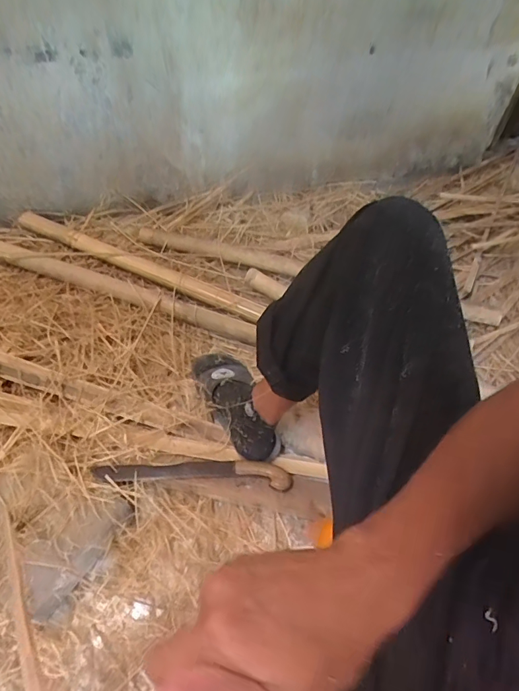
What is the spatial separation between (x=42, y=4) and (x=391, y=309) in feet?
2.704

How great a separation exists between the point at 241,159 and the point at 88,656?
3.692 feet

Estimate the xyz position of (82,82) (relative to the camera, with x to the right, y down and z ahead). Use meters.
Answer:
(-0.348, -0.519, 0.876)

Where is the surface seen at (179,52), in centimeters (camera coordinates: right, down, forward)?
(-16.2, -59.3, 89.7)

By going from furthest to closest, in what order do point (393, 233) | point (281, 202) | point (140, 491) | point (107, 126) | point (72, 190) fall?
point (281, 202) > point (72, 190) > point (107, 126) > point (140, 491) > point (393, 233)

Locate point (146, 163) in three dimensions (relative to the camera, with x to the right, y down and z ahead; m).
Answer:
(-0.262, -0.424, 1.035)

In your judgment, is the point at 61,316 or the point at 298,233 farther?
the point at 298,233

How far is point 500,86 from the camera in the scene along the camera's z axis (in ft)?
3.409

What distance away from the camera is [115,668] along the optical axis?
2.106 ft

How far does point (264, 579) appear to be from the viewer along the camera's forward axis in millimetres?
227

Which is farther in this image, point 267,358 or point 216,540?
point 216,540

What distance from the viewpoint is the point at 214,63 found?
0.928 metres

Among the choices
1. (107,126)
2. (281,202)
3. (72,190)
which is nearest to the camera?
(107,126)

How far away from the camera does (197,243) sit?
105.0 cm

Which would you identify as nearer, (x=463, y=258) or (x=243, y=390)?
(x=243, y=390)

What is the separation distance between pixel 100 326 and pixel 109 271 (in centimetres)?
17.3

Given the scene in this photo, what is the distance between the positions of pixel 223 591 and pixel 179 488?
55.7 cm

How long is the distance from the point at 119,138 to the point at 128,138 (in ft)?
0.060

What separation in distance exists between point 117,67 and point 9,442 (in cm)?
73.7

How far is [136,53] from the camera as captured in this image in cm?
86.3

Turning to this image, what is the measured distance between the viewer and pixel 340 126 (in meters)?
0.975

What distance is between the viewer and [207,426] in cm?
82.6

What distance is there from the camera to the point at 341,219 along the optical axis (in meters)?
1.124
